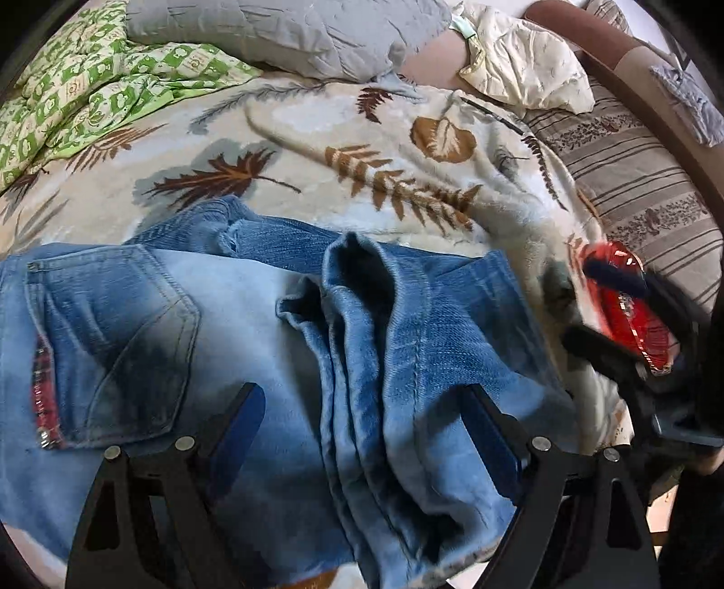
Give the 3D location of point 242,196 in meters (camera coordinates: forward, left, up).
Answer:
(0.194, 0.094, 0.092)

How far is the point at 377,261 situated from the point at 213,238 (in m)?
0.088

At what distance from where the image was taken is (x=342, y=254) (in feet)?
0.405

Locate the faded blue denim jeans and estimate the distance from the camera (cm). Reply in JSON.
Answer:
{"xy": [254, 317], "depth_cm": 12.6}

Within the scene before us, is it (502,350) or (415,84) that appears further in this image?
(415,84)

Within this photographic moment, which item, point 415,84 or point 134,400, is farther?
point 415,84

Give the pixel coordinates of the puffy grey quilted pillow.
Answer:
[289, 32]

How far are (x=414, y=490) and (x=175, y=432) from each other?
0.111 m

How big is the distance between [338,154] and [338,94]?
0.181m

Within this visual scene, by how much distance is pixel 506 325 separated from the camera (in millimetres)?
161

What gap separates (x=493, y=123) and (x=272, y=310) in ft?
1.772

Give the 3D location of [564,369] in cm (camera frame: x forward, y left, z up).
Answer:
(19.2, -17.9, -5.1)

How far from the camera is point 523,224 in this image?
7.90 inches

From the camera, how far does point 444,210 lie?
23.2cm

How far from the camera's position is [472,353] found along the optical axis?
0.115 metres

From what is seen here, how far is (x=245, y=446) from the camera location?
8.6 centimetres

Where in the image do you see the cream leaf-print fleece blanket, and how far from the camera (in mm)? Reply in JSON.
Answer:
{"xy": [407, 150], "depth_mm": 273}

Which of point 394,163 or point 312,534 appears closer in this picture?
point 312,534

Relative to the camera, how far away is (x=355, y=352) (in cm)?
10.8

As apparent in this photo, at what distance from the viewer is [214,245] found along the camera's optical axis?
13.0 cm
